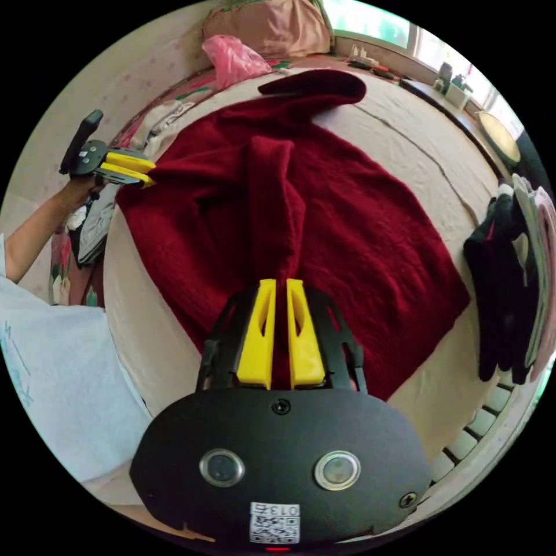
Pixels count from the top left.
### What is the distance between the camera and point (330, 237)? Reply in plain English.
From where the picture was taken, point (330, 237) is about 208 mm away.

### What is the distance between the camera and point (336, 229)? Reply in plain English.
From where the picture was taken, point (336, 229) is about 208 mm away.

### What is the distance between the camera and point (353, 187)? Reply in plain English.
From where the picture was taken, point (353, 187) is about 209 mm away.

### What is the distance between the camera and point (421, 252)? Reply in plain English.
From where the picture was taken, point (421, 252) is about 187 mm away.

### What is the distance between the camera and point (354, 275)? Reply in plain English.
From where the picture was taken, point (354, 275) is about 200 mm away.

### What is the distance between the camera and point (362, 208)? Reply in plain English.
From where the picture was taken, point (362, 208) is about 205 mm away.

